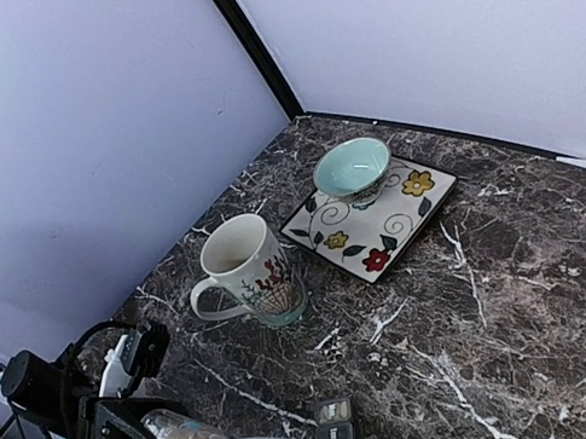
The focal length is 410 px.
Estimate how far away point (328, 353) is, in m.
0.491
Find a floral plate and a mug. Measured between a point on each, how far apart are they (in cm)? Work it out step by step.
Floral plate: at (361, 238), depth ≈ 56.4 cm
Mug: at (257, 270), depth ≈ 46.9 cm
Offset in the image plane ≈ 15.0 cm
Depth offset = 56.4 − 46.9 = 9.5 cm
Straight-line distance = √(offset in the image plane² + depth offset²) = √(15.0² + 9.5²) = 17.8 cm
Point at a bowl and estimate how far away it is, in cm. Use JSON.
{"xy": [350, 173], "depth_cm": 60.8}
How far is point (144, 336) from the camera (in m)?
0.358
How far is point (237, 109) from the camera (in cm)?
86.8
